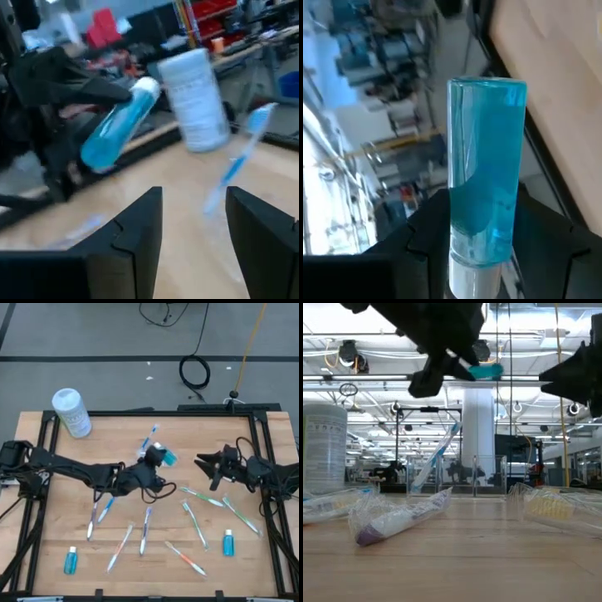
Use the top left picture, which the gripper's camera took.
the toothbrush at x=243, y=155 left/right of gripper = right
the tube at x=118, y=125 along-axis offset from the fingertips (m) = 0.070
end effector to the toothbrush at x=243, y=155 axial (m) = 0.201
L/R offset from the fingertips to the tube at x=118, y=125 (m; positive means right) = -0.042
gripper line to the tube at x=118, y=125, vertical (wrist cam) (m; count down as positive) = -0.011
